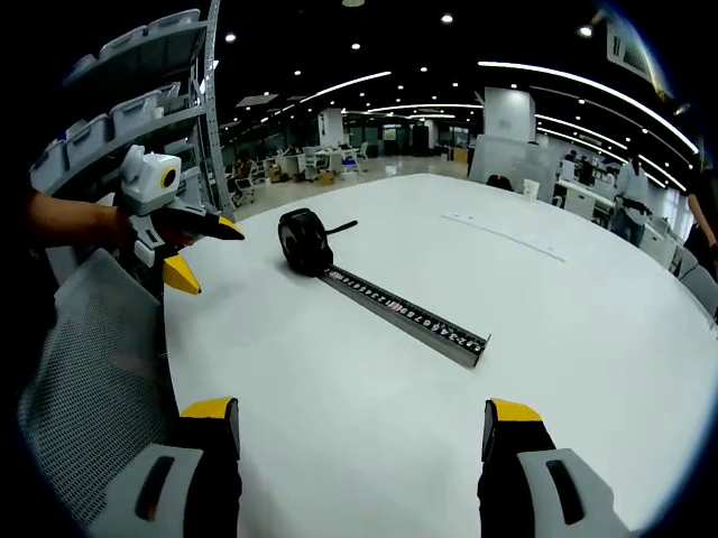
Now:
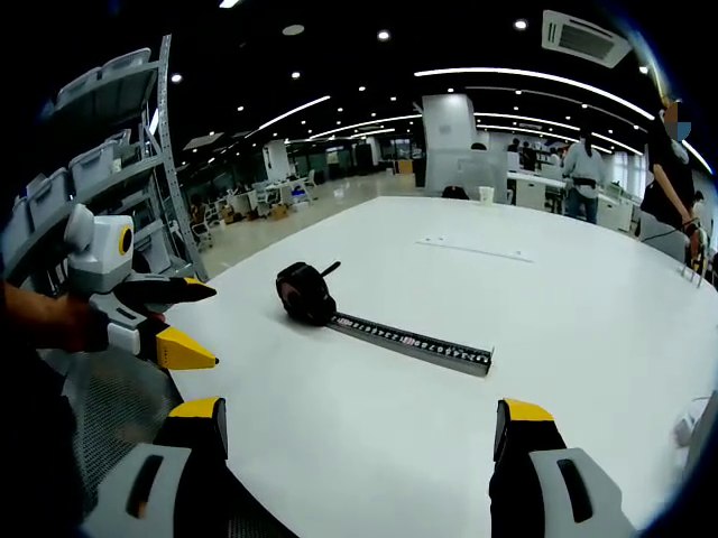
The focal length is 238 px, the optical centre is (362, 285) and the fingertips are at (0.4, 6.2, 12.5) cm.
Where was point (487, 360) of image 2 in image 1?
[479, 349]
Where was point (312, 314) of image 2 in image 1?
[304, 261]
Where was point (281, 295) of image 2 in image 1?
[281, 240]
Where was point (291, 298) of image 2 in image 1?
[288, 244]
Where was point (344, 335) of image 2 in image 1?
[334, 290]
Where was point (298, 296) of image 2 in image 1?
[295, 241]
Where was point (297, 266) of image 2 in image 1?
[301, 211]
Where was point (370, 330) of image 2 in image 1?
[359, 287]
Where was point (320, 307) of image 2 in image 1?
[315, 256]
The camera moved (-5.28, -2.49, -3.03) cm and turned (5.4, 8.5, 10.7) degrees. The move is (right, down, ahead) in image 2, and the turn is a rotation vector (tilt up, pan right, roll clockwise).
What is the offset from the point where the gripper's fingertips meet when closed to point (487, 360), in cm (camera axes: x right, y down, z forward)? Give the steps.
In image 1: (479, 349)
Lens distortion: too large to triangulate
Depth ≈ 22.5 cm
Right of the camera ≈ 13.6 cm
Down from the camera ≈ 8.2 cm
Offset = (right, down, depth) - fingertips = (13.6, 8.2, 22.5) - (0.4, 6.2, 12.5) = (13.2, 2.0, 10.0) cm
Would the fingertips close on that exact spot? no
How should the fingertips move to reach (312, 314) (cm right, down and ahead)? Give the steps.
In image 1: (304, 261)
Lens distortion: small
Without the rotation = (304, 261) rotated by (-5.4, -8.5, -10.7) degrees = (264, 298)
Disparity in x = 264 - 312 = -48 px
Pixels from centre = 264 - 362 = -98 px
Depth = (focal length · move right - pixels from centre · move ahead) / disparity = (238 · (-5.28) - (-98) · (-3.03)) / (-48) = (-1256.64 - 296.94) / (-48) = -1553.58 / (-48) = 32.4 cm
Right of the camera ≈ -7.0 cm
Down from the camera ≈ 4.0 cm
Offset = (right, down, depth) - fingertips = (-7.0, 4.0, 32.4) - (0.4, 6.2, 12.5) = (-7.4, -2.2, 19.9) cm
Would the fingertips close on that exact spot? no
